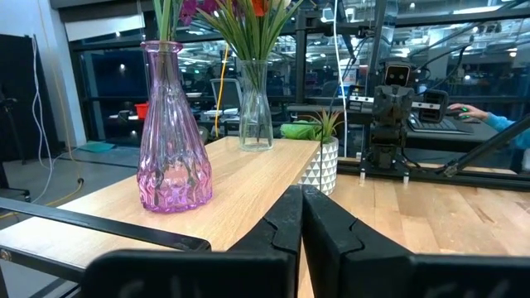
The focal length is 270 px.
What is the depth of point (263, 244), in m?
0.061
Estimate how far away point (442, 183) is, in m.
0.683
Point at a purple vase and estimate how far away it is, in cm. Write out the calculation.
Position in the image: (172, 132)
Endpoints: (168, 41), (175, 212)
Apparent size = √((175 - 168)² + (212 - 41)²) = 171 px
True size ≈ 14.7 cm
Distance = focal length × true size / apparent size = 270 × 14.7 / 171 = 23.2 cm
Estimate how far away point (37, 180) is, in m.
2.851
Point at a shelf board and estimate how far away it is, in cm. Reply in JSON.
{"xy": [214, 194], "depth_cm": 28.3}
